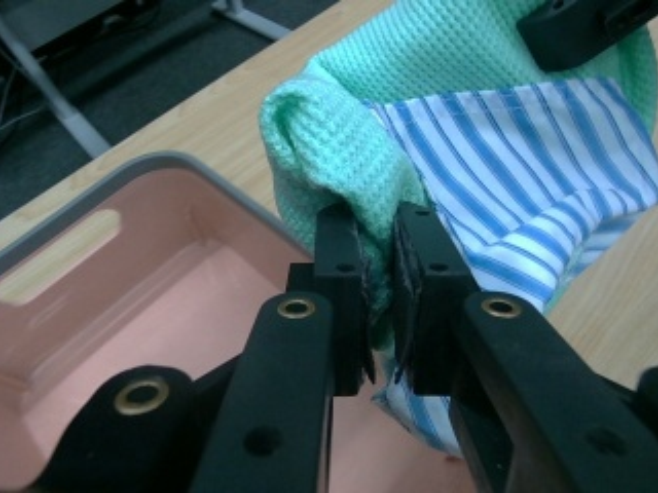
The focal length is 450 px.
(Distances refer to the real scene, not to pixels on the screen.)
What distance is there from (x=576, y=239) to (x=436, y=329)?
6.2 centimetres

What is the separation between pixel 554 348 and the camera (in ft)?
0.21

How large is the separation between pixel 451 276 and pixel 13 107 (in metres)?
2.07

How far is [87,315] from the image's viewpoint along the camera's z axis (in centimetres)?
31.5

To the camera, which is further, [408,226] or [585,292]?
[585,292]

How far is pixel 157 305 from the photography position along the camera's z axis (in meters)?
0.33

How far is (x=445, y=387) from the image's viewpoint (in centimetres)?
8.7

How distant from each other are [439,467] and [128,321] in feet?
0.75

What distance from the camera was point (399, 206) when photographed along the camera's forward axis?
0.11m

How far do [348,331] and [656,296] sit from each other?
284 millimetres

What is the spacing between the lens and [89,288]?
30.7cm

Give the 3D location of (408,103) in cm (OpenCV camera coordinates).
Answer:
(2.4, -4.3, 13.3)

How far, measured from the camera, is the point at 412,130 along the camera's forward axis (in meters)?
0.13

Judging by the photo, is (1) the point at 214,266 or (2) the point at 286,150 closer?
(2) the point at 286,150

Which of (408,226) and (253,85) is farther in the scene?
(253,85)

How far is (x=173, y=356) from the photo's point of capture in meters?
0.30

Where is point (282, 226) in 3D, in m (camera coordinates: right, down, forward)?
(-0.025, -0.011, 0.242)

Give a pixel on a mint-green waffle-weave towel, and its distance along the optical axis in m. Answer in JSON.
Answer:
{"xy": [439, 70], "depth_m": 0.133}
